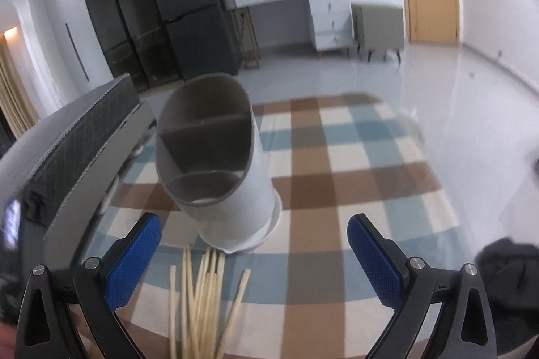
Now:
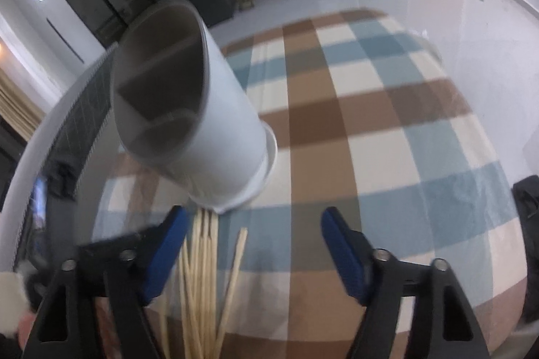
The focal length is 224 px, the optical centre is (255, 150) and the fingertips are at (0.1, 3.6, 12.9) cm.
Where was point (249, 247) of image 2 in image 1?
[251, 284]
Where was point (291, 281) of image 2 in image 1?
[285, 314]
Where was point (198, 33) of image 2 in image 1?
[248, 111]
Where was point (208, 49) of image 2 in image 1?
[254, 126]
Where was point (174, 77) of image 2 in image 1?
[216, 140]
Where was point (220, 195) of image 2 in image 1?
[231, 239]
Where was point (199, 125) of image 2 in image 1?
[238, 186]
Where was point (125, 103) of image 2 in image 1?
[165, 149]
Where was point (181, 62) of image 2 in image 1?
[226, 130]
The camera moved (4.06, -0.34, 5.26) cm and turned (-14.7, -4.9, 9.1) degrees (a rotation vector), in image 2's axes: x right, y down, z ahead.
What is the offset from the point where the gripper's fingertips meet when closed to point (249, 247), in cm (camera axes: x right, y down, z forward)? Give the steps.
Match in image 1: (251, 284)
Lens distortion: too large to triangulate
Depth ~ 19.8 cm
Right of the camera ~ -0.6 cm
Down from the camera ~ 9.2 cm
From the fingertips = (right, down, depth) - fingertips = (-0.6, 9.2, 19.8) - (0.1, 3.6, 12.9) = (-0.7, 5.6, 6.9) cm
Between the fingers? no
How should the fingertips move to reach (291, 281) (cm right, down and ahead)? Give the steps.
Match in image 1: (285, 314)
Lens distortion: too large to triangulate
Depth ~ 16.5 cm
Right of the camera ~ 3.0 cm
Down from the camera ~ 11.2 cm
From the fingertips = (right, down, depth) - fingertips = (3.0, 11.2, 16.5) - (0.1, 3.6, 12.9) = (2.9, 7.6, 3.6) cm
Between the fingers? no
